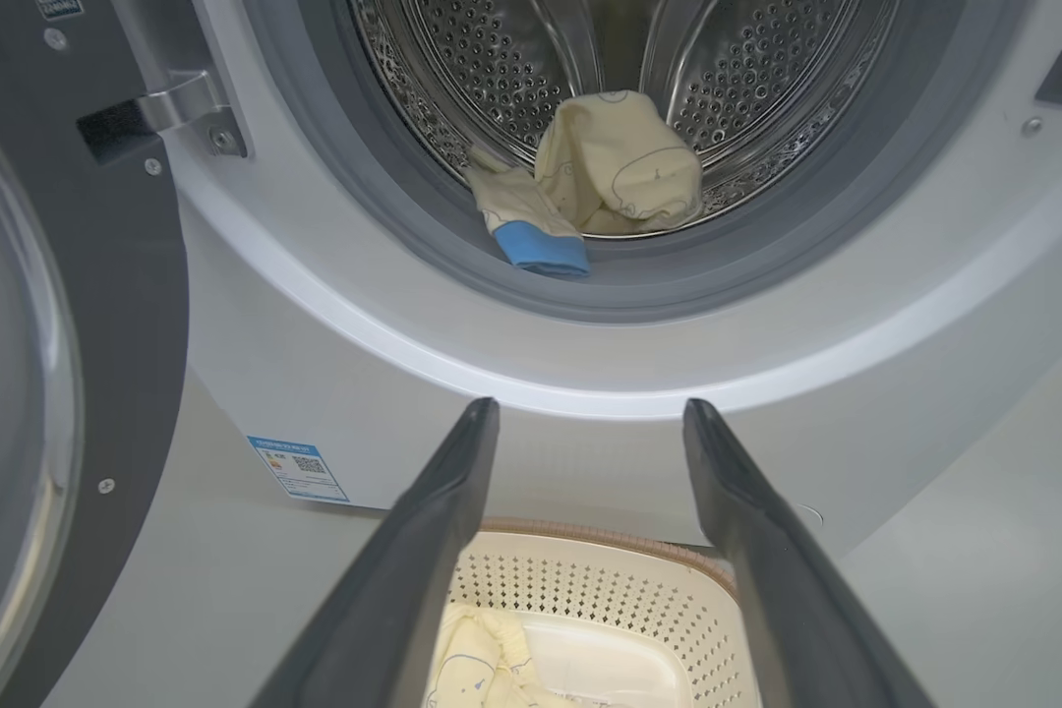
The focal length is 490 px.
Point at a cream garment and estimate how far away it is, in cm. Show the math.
Position in the image: (616, 163)
Edge pixels: (618, 91), (618, 233)
Size in the image = 233 - 91 = 142 px
True size ≈ 9.9 cm
Distance = focal length * true size / size in the image = 490 * 9.9 / 142 = 34.2 cm
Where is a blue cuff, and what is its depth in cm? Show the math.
Position in the image: (546, 254)
Edge pixels: (495, 236), (588, 265)
Size in the image = sqrt((588 - 495)^2 + (265 - 236)^2) = 97 px
True size ≈ 6.1 cm
Distance = focal length * true size / size in the image = 490 * 6.1 / 97 = 30.8 cm
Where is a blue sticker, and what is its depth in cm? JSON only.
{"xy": [297, 465], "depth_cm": 39.7}
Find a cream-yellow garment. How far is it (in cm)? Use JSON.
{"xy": [485, 677], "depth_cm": 37.0}
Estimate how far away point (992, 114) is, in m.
0.220
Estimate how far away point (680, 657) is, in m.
0.429
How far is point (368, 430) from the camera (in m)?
0.360
